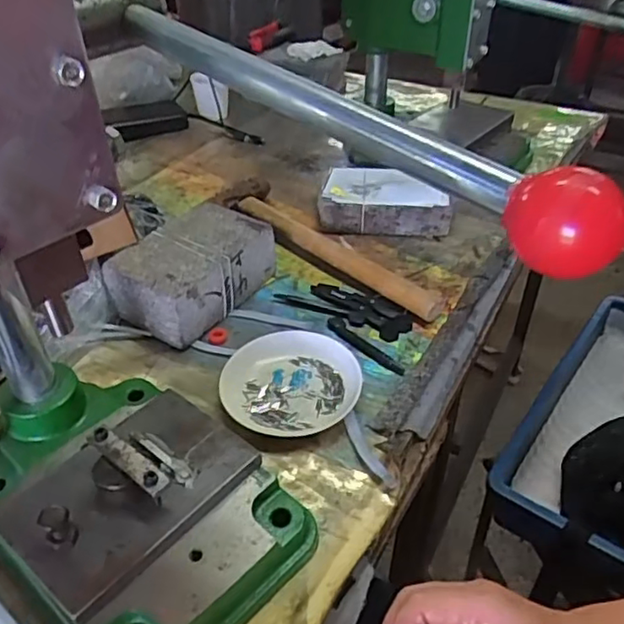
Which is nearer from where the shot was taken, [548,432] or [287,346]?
[287,346]

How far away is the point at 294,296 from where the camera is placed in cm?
63.3

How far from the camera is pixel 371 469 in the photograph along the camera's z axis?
46.8cm

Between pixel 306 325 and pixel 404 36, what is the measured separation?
39.1 centimetres

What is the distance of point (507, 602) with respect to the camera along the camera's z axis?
0.323 m

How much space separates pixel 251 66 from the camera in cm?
25.9

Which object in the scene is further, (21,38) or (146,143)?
(146,143)

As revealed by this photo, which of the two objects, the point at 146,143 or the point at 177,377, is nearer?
the point at 177,377

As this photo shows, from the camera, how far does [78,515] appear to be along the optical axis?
390 millimetres

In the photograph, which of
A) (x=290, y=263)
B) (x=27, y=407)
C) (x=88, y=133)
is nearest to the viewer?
(x=88, y=133)

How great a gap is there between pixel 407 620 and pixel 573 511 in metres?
0.342

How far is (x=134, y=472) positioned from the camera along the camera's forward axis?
1.268ft

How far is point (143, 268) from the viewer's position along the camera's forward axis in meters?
0.573

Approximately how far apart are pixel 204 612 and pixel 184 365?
25.0 centimetres

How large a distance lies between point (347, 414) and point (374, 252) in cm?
24.3

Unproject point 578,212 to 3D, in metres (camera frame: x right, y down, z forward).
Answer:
(0.080, -0.030, 0.185)

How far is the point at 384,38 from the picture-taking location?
29.17 inches

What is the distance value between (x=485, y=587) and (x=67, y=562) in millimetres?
243

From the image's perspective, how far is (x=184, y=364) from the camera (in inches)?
22.36

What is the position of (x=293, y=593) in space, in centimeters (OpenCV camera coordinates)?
(-1.2, 18.2, 39.5)

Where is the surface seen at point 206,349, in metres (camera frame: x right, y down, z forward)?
(-0.099, 0.035, 0.578)

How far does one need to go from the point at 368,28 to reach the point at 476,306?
37.9 centimetres

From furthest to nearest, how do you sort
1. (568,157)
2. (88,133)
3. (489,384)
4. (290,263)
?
(489,384) > (568,157) > (290,263) > (88,133)
